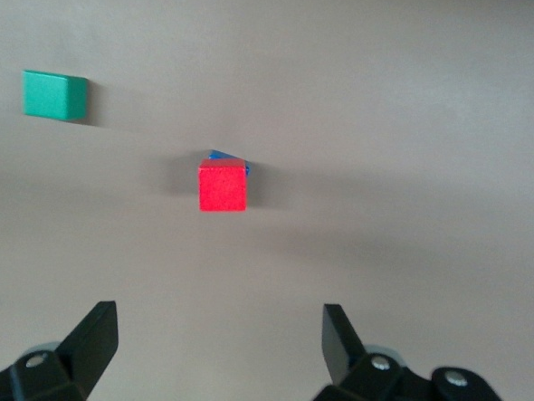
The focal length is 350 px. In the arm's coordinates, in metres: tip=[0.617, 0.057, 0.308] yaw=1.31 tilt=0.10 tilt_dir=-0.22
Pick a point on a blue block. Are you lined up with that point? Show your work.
Blue block: at (214, 154)
Spot straight below the gripper: (233, 198)
Gap right in the picture ≈ -0.025 m
Gap up in the picture ≈ 0.037 m
Picture right, in the arm's axes = (cos(yaw), sin(yaw)) = (cos(1.31), sin(1.31)) = (0.258, 0.966)
Picture up, in the arm's axes = (-sin(yaw), cos(yaw)) = (-0.966, 0.258)
Move = gap right · picture right + gap up · picture up = -0.025 · (0.258, 0.966) + 0.037 · (-0.966, 0.258) = (-0.042, -0.015) m
New position = tip + move = (0.617, 0.057) + (-0.042, -0.015) = (0.575, 0.042) m
Length of the move = √((-0.042)² + (-0.015)²) = 0.045 m
Lined up (within 0.02 m)? 0.045 ≥ 0.02, so no
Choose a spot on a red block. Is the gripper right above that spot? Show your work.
Red block: at (221, 176)
Spot straight below the gripper: (233, 198)
Gap right in the picture ≈ -0.013 m
Gap up in the picture ≈ 0.023 m
Picture right, in the arm's axes = (cos(yaw), sin(yaw)) = (cos(1.31), sin(1.31)) = (0.258, 0.966)
Picture up, in the arm's axes = (-sin(yaw), cos(yaw)) = (-0.966, 0.258)
Move = gap right · picture right + gap up · picture up = -0.013 · (0.258, 0.966) + 0.023 · (-0.966, 0.258) = (-0.026, -0.007) m
New position = tip + move = (0.617, 0.057) + (-0.026, -0.007) = (0.591, 0.050) m
Length of the move = √((-0.026)² + (-0.007)²) = 0.027 m
Lined up (within 0.02 m)? 0.027 ≥ 0.02, so no
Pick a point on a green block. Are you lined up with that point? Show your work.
Green block: at (52, 95)
Spot straight below the gripper: (233, 198)
Gap right in the picture ≈ -0.202 m
Gap up in the picture ≈ 0.111 m
Picture right, in the arm's axes = (cos(yaw), sin(yaw)) = (cos(1.31), sin(1.31)) = (0.258, 0.966)
Picture up, in the arm's axes = (-sin(yaw), cos(yaw)) = (-0.966, 0.258)
Move = gap right · picture right + gap up · picture up = -0.202 · (0.258, 0.966) + 0.111 · (-0.966, 0.258) = (-0.159, -0.166) m
New position = tip + move = (0.617, 0.057) + (-0.159, -0.166) = (0.458, -0.109) m
Length of the move = √((-0.159)² + (-0.166)²) = 0.230 m
Lined up (within 0.02 m)? 0.230 ≥ 0.02, so no
